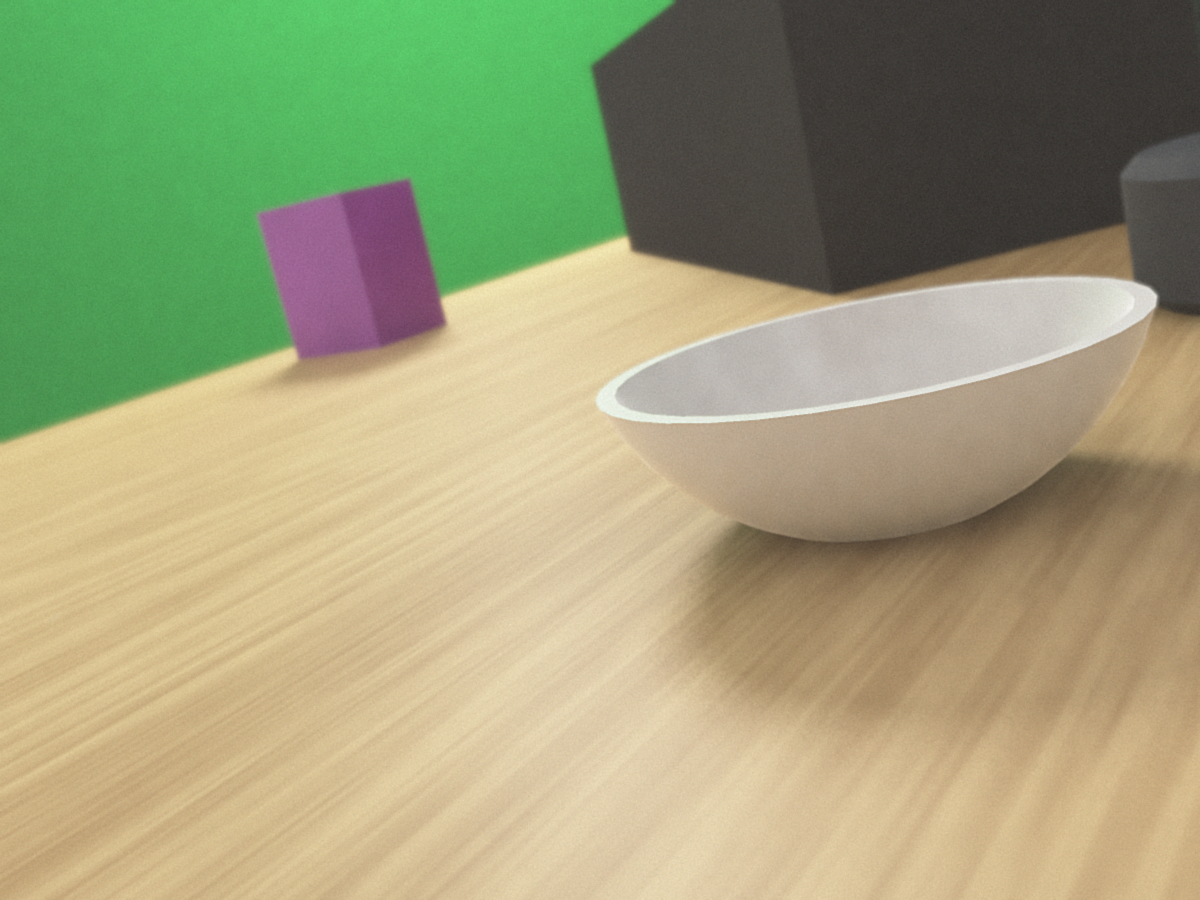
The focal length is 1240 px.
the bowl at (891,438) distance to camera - 15.6 centimeters.
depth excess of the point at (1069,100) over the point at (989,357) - 20.5 centimeters.
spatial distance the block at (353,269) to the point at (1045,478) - 43.9 centimeters.
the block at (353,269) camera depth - 57.9 centimeters.
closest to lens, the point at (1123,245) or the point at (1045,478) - The point at (1045,478).
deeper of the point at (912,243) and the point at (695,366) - The point at (912,243).
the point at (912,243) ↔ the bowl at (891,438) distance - 28.4 centimeters.
